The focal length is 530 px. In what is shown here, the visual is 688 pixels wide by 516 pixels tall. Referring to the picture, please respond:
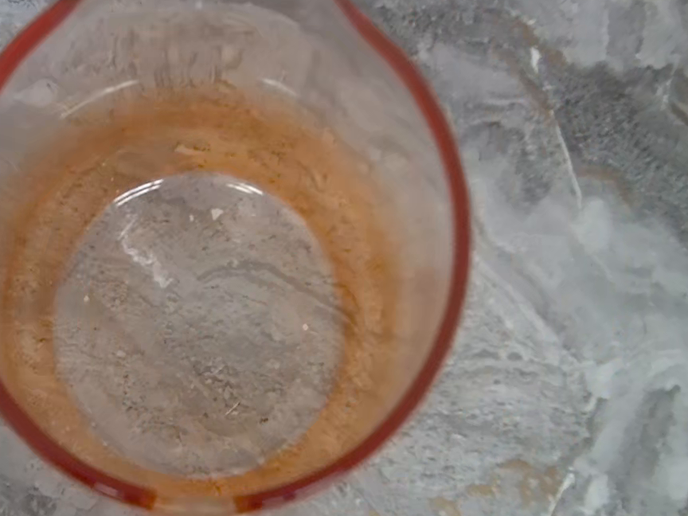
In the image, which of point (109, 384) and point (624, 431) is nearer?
point (109, 384)

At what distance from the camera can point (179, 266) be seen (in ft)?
0.513

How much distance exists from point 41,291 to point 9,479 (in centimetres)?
5.2

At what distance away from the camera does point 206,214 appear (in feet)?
0.533

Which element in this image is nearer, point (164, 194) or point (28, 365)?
point (28, 365)

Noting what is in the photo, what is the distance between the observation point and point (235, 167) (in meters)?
0.168

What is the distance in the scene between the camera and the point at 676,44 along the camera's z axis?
216mm

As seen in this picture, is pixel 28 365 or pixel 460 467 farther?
pixel 460 467

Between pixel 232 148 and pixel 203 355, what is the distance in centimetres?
6.1

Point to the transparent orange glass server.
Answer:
(201, 217)

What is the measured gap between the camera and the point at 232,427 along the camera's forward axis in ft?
0.491

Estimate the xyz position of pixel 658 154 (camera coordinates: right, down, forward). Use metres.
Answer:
(0.090, -0.027, 0.205)

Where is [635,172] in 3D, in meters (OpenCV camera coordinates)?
(0.084, -0.022, 0.201)

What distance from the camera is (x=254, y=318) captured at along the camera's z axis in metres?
0.159

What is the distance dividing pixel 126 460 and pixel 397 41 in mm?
149

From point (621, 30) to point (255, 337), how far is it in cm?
14.9

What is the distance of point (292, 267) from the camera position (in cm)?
16.6

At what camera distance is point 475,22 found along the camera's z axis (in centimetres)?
20.1
